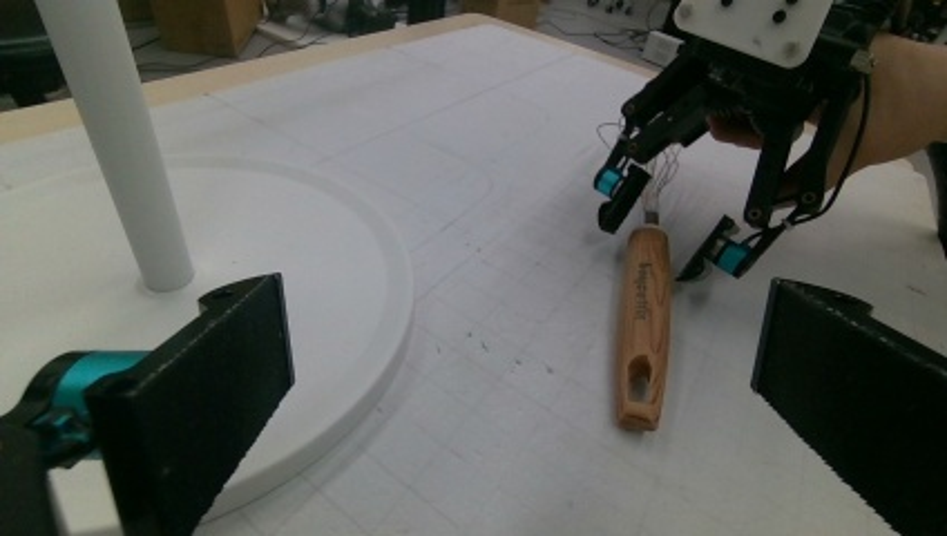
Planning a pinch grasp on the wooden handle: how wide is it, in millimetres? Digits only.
24
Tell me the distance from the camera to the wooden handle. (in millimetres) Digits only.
218
